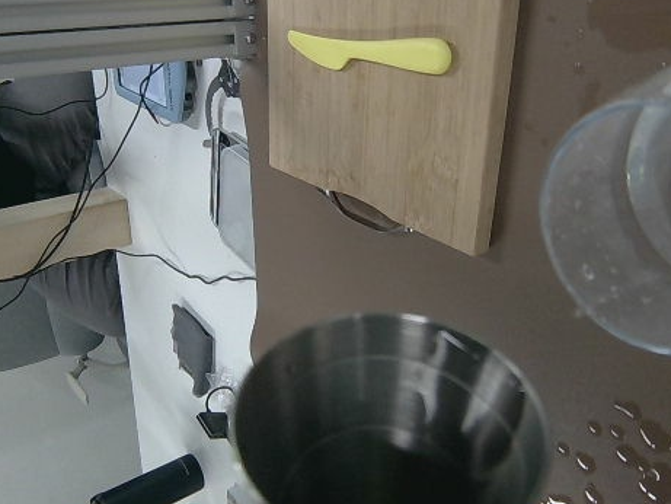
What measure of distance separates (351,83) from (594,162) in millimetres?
330

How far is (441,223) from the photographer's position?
46.5 centimetres

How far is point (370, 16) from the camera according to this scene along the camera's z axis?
0.466m

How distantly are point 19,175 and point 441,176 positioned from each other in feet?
4.143

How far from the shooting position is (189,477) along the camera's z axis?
1.260m

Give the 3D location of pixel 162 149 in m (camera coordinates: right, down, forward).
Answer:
(-0.276, -0.163, 1.065)

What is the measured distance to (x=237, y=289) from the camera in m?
0.983

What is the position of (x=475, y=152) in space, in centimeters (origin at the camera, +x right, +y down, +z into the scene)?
(8.8, -6.3, 42.7)

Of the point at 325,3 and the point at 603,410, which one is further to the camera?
the point at 325,3

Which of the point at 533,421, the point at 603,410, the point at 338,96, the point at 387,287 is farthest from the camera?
the point at 387,287

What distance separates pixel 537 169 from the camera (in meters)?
0.414

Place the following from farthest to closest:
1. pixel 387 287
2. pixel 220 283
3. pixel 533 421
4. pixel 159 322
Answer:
1. pixel 159 322
2. pixel 220 283
3. pixel 387 287
4. pixel 533 421

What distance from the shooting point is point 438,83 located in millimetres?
435

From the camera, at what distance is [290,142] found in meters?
0.577

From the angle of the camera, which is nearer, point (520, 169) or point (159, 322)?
point (520, 169)

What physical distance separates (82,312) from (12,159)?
14.26 inches

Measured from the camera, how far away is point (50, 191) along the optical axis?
58.54 inches

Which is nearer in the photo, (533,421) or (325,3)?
(533,421)

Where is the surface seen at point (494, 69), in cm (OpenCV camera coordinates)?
(9.4, -10.9, 40.1)

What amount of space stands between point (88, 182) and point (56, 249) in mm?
238

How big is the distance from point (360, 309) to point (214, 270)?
48.4cm

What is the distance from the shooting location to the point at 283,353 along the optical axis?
0.697 ft

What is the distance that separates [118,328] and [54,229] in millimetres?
353
